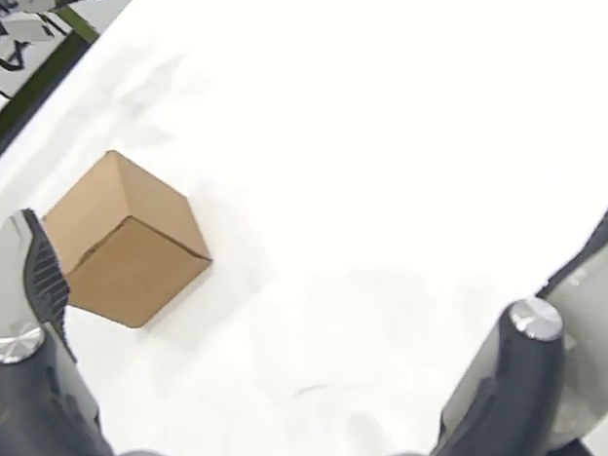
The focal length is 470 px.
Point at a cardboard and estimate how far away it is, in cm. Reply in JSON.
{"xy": [128, 241], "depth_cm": 30.2}
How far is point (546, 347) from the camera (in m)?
0.076
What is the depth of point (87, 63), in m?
0.679
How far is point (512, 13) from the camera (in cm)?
30.2
